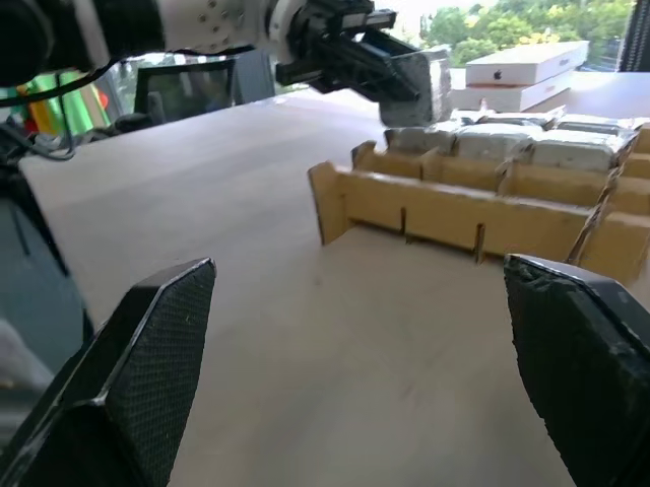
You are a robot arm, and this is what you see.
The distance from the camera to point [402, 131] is 28.3 centimeters.
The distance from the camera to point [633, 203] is 20.1 centimeters.
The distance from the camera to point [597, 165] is 22.1 centimeters.
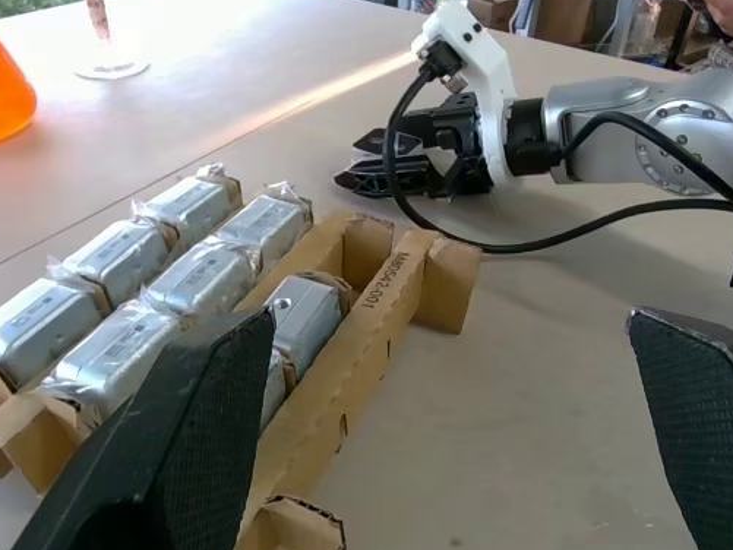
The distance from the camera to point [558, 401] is 25.2 centimeters.
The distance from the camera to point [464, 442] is 23.4 centimeters.
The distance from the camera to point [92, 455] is 6.3 centimeters.
